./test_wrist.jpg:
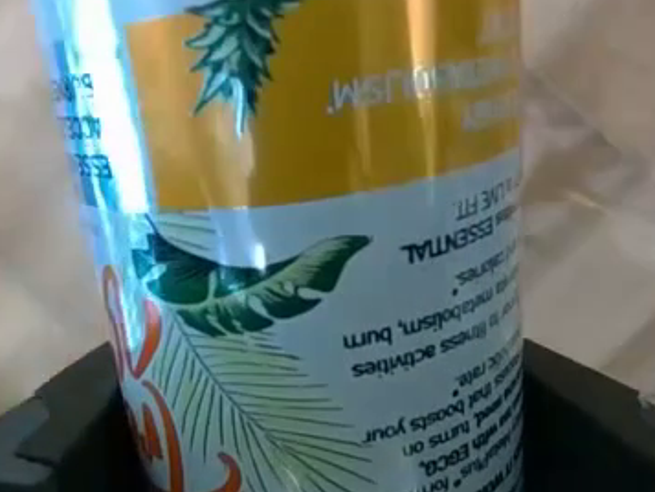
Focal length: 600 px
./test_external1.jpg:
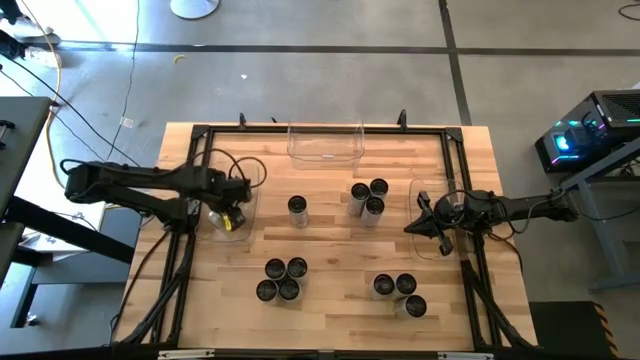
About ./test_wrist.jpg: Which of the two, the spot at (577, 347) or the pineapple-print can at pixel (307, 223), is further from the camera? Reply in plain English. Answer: Of the spot at (577, 347) and the pineapple-print can at pixel (307, 223), the one with the larger depth is the spot at (577, 347).
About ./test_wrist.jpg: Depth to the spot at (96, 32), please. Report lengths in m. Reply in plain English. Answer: The distance between the camera and the spot at (96, 32) comes out to 0.058 metres.
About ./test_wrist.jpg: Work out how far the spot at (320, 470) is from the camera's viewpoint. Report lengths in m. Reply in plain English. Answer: The spot at (320, 470) sits 0.067 metres from the camera.
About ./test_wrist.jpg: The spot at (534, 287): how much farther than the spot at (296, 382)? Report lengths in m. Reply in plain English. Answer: Relative to the spot at (296, 382), the spot at (534, 287) is further back by 0.116 metres.
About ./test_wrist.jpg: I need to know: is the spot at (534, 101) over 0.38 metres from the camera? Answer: no
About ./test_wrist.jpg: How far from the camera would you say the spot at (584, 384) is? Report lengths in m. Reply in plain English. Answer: The photo places the spot at (584, 384) at a depth of 0.082 metres.
